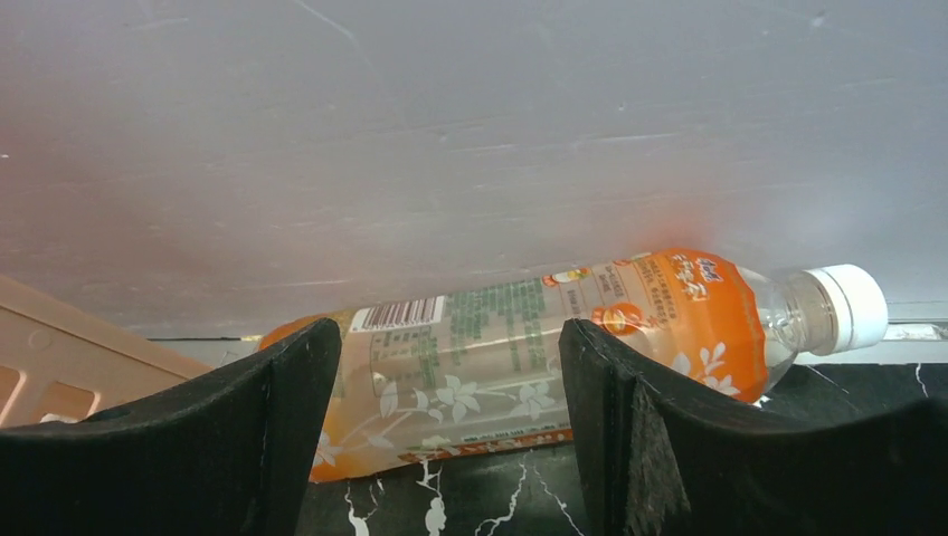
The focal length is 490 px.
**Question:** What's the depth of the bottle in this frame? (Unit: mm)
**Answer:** 161 mm

